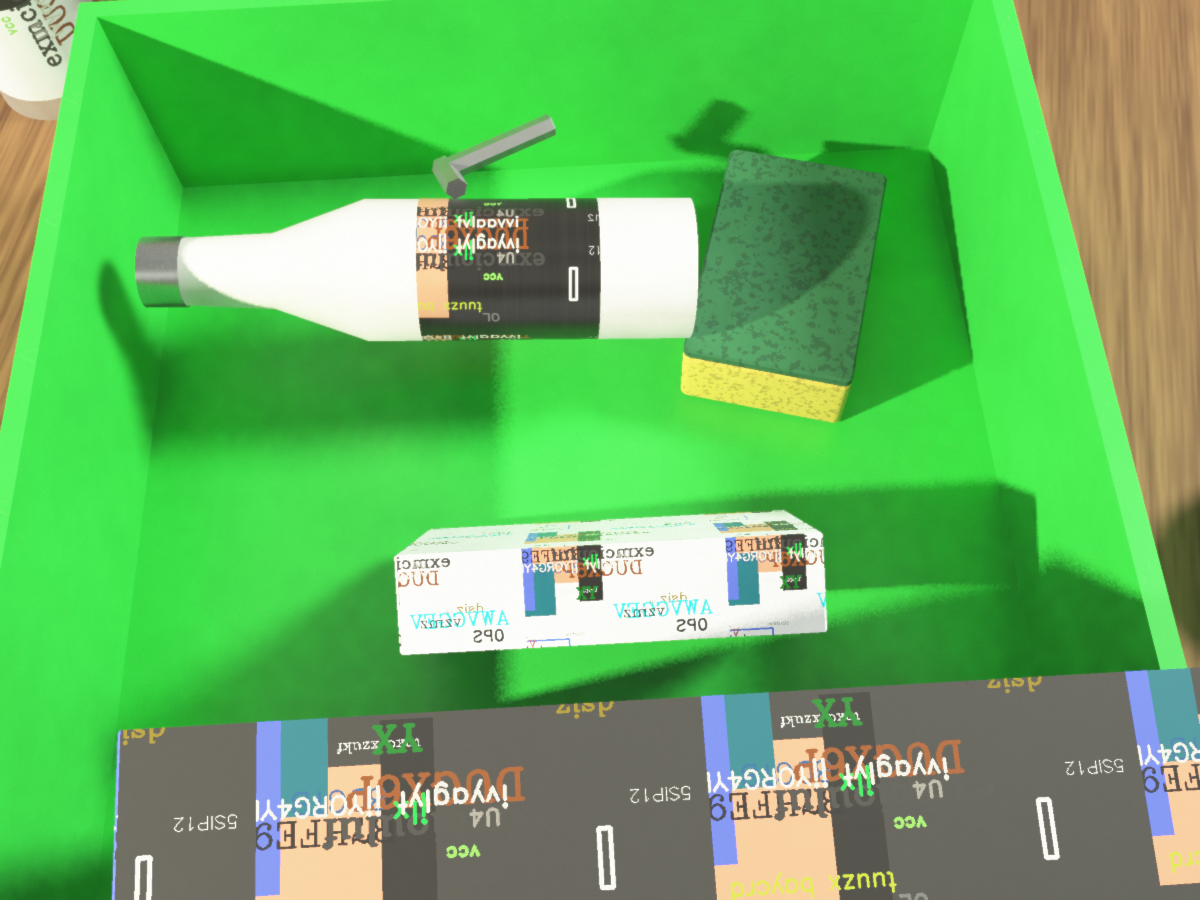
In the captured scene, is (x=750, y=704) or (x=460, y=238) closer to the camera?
(x=750, y=704)

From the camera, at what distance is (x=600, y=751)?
1.047 ft

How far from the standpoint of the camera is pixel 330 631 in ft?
1.789

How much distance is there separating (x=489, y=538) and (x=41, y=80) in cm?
36.7

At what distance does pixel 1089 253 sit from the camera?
24.61 inches

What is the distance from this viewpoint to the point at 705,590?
45.6 cm

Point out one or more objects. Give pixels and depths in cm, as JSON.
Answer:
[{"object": "sponge", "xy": [784, 286], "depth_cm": 56.9}, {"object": "box", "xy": [610, 582], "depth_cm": 45.6}]

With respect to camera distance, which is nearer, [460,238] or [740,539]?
[740,539]

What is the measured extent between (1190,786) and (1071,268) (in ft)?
0.720

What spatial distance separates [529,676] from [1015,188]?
28.5 cm

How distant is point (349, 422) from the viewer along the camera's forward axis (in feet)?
1.937

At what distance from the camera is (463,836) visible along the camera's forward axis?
0.312 metres

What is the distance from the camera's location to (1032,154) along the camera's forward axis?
50.3 centimetres

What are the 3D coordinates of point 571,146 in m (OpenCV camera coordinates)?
(-0.014, -0.152, 0.640)

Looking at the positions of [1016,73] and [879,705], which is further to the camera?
[1016,73]

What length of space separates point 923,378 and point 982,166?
98 millimetres

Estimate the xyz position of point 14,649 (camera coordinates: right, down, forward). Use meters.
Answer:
(-0.203, 0.069, 0.443)

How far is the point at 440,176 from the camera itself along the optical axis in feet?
1.771
